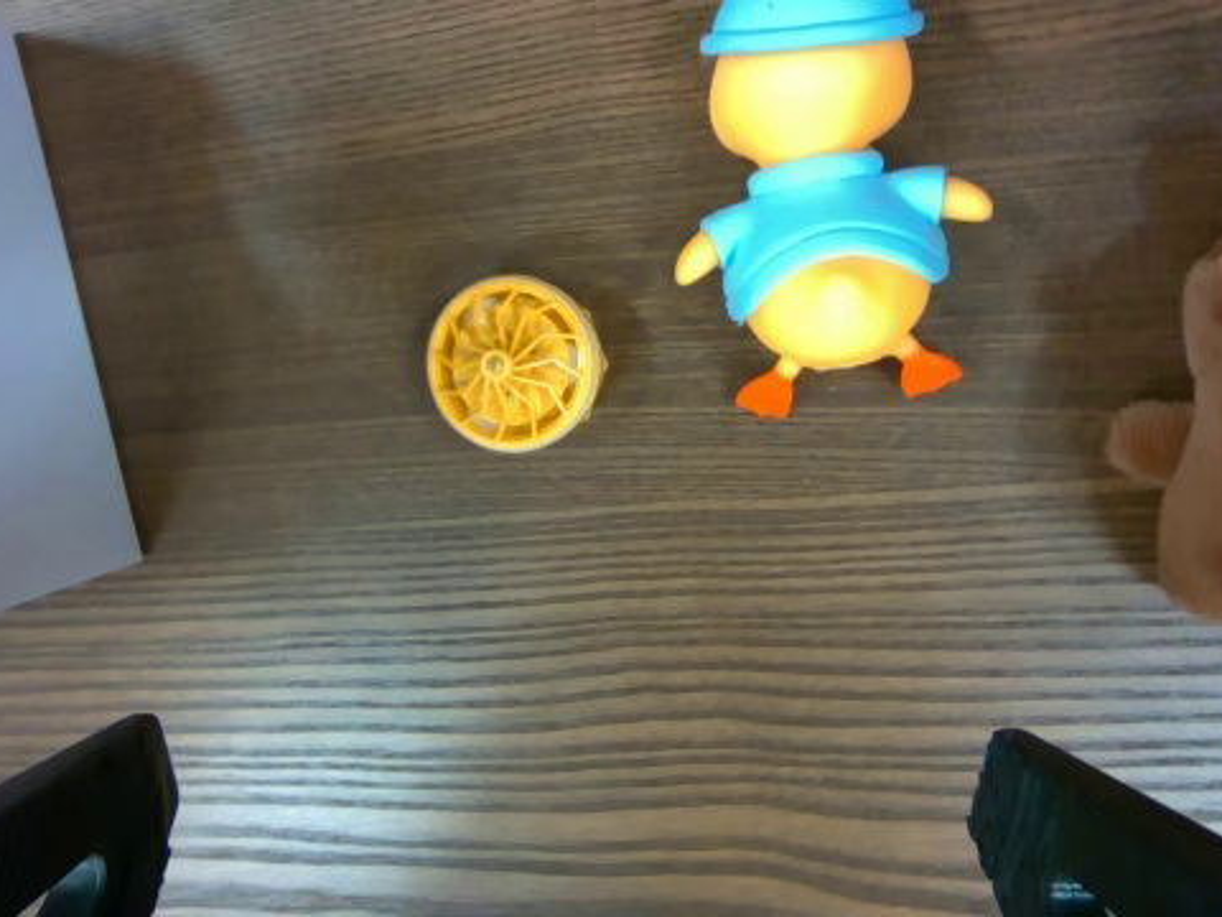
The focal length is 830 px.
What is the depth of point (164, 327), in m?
0.29
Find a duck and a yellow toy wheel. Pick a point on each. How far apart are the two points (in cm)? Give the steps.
Duck: pixel (831, 255), depth ~ 19.6 cm
Yellow toy wheel: pixel (512, 357), depth ~ 24.0 cm
Offset across the image ~ 8.2 cm
Depth offset = 24.0 - 19.6 = 4.4 cm
Total distance = sqrt(offset across the image**2 + depth offset**2) = sqrt(8.2**2 + 4.4**2) = 9.3 cm
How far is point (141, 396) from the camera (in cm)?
29.3
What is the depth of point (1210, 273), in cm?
19.5
